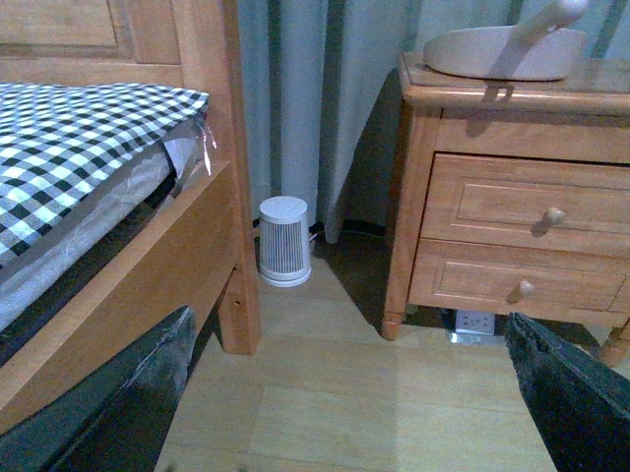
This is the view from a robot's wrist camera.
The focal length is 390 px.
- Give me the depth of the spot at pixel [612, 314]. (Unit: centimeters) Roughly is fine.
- ~64 centimetres
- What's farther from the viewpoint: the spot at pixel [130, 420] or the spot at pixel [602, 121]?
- the spot at pixel [602, 121]
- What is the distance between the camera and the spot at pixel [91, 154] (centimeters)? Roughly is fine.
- ~30 centimetres
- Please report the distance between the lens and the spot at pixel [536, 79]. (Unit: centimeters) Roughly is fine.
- ~54 centimetres
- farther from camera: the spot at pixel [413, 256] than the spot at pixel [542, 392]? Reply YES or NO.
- YES
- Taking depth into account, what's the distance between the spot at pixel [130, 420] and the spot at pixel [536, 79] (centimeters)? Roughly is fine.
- ~63 centimetres
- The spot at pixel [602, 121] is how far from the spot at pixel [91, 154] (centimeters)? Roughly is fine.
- ~59 centimetres
